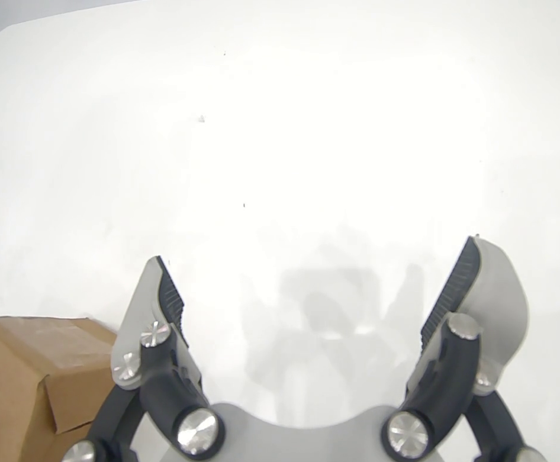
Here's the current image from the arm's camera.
Which is closer to the camera if you compare the spot at (48,222) and the spot at (112,261)?
A. the spot at (48,222)
B. the spot at (112,261)
B. the spot at (112,261)
Which has the larger depth value, the spot at (511,172) or the spot at (326,99)?
A. the spot at (326,99)
B. the spot at (511,172)
A. the spot at (326,99)
Depth estimate for the spot at (259,336), please.
A. 0.045 metres
B. 0.094 metres
C. 0.198 metres
C. 0.198 metres
At what distance from the camera does the spot at (501,1) appear?
A. 0.025 metres
B. 0.231 metres
C. 0.052 metres
D. 0.110 metres
B. 0.231 metres
the spot at (325,298) further than 0.4 metres from cam
A. No
B. Yes
A. No
